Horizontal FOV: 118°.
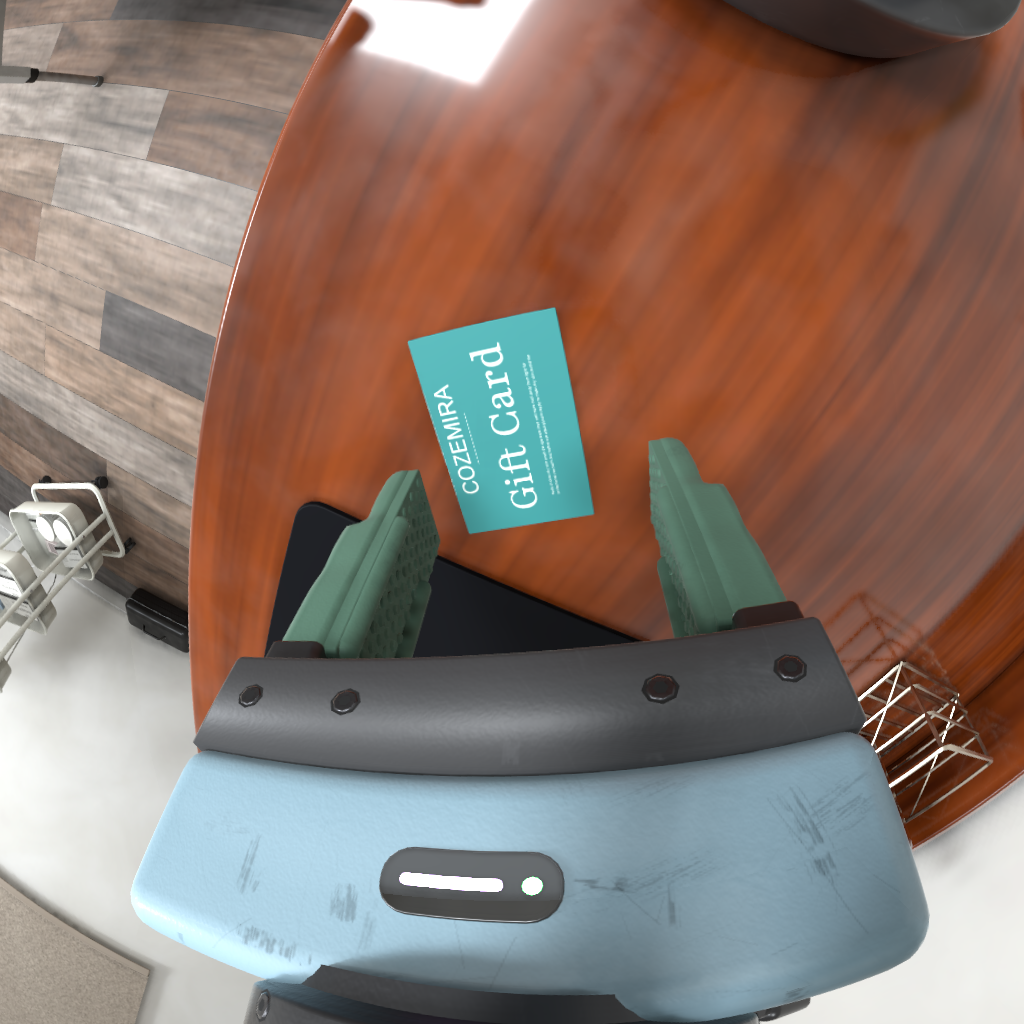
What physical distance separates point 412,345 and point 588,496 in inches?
3.56

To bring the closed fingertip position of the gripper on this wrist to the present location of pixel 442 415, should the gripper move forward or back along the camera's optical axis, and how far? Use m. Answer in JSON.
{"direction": "forward", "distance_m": 0.030}

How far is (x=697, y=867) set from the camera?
3.7cm

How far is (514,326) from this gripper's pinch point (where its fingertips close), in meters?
0.060

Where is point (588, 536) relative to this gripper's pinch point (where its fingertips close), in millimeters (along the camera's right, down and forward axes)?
(25, 16, 57)

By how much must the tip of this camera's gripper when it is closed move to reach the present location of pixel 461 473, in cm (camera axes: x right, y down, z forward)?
(-2.8, -1.0, 4.3)

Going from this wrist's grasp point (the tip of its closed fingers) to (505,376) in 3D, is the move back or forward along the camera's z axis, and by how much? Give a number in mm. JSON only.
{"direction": "forward", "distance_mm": 20}

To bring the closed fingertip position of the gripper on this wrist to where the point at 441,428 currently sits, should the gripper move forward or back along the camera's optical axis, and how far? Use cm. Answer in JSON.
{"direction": "forward", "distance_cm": 3.3}

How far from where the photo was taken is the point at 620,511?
0.202 meters

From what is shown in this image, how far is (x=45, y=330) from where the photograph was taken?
102.2cm

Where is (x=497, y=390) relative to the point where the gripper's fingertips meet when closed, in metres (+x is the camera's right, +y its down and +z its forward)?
(-0.013, -0.038, 0.023)

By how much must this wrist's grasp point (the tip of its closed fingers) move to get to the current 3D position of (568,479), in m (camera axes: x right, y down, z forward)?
(0.014, -0.007, 0.041)

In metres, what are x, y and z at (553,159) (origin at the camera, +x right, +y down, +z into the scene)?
(0.013, -0.114, 0.132)

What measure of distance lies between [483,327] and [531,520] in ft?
0.268

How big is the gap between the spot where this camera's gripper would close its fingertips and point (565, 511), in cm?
5.2

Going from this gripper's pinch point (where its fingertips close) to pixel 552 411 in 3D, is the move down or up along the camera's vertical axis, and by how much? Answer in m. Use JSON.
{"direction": "up", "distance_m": 0.031}

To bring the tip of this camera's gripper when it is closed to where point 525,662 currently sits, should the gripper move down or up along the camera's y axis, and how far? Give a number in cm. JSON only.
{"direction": "down", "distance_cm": 2.6}

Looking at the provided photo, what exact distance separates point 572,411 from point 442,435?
50 millimetres

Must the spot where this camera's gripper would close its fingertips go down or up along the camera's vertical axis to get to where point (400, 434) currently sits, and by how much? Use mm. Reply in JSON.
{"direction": "up", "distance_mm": 25}

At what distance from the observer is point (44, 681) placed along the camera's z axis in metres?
1.183
